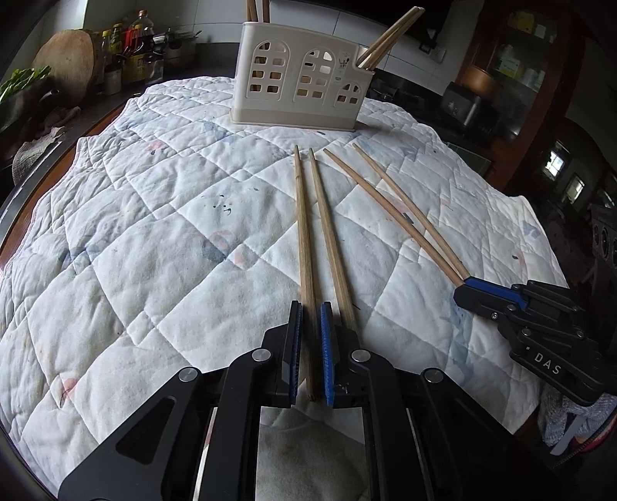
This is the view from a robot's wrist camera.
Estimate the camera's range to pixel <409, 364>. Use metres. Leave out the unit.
0.119
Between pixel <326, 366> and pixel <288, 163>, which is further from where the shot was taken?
pixel <288, 163>
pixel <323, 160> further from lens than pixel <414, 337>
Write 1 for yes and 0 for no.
1
